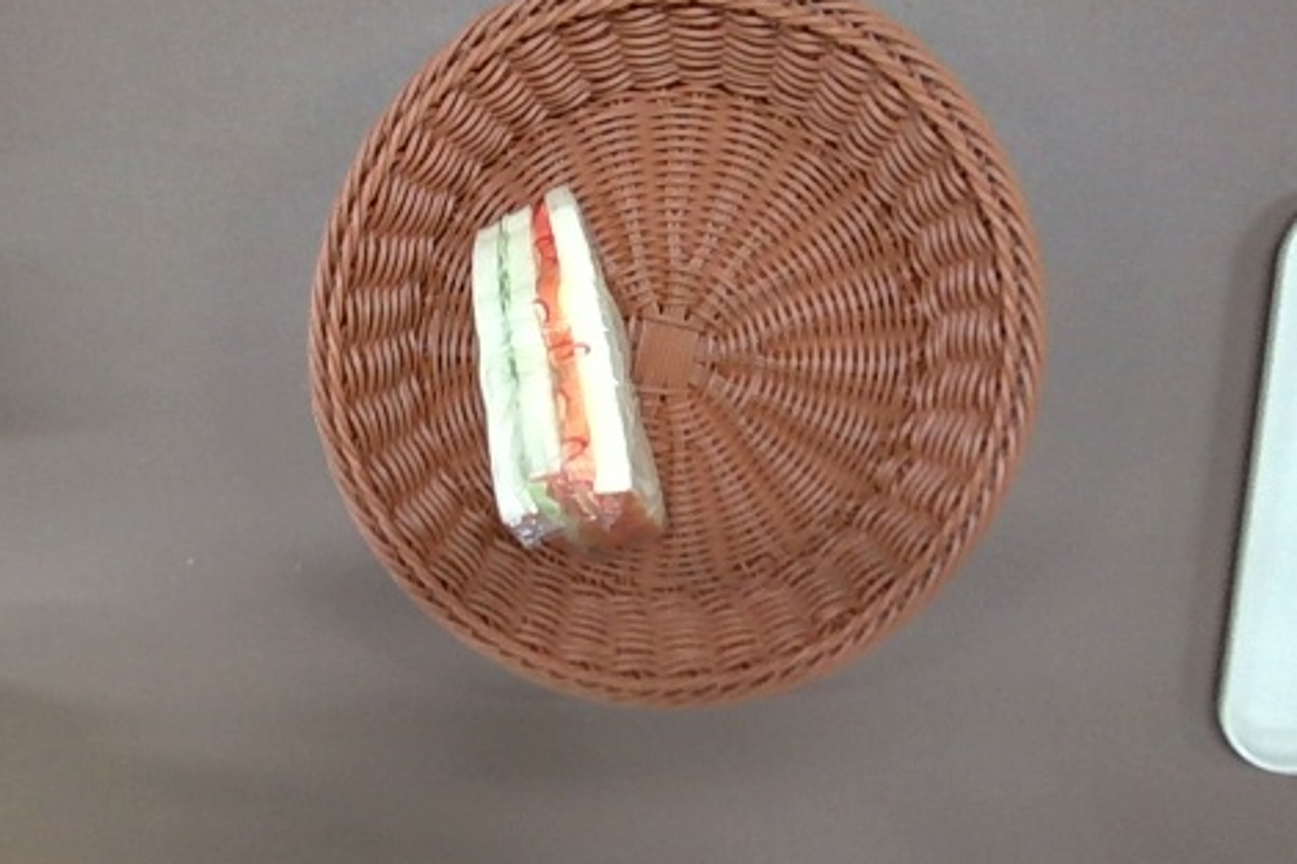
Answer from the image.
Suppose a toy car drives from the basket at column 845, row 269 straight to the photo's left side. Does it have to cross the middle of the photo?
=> Yes
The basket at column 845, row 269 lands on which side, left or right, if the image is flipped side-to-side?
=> Left
